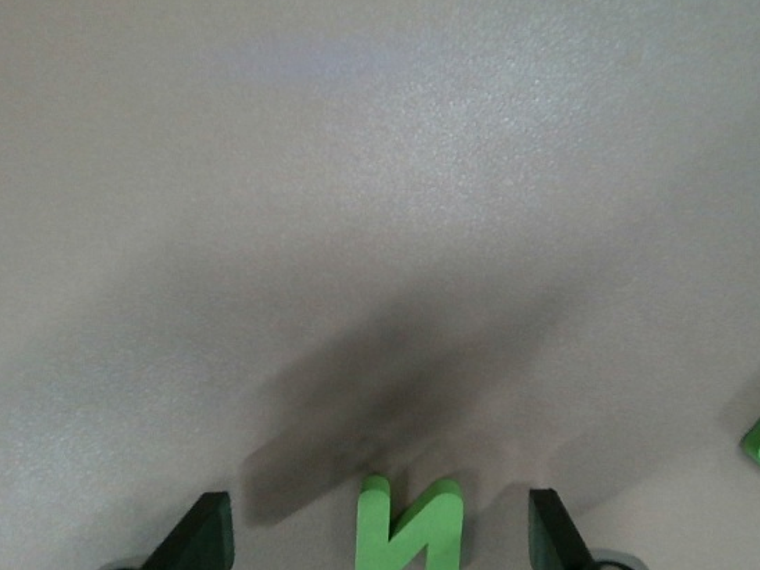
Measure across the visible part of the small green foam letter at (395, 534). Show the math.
Real size ≈ 2.9 cm
Opposite edges: (356, 533), (460, 538)
Apparent size = √((460 - 356)² + (538 - 533)²) = 104 px
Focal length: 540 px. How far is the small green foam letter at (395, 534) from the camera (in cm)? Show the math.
Depth = focal length · real size / apparent size = 540 · 2.9 / 104 = 15.1 cm
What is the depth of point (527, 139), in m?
0.14
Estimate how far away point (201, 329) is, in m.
0.15
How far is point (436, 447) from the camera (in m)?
0.15
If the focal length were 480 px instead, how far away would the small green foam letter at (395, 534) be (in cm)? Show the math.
Depth = focal length · real size / apparent size = 480 · 2.9 / 104 = 13.4 cm
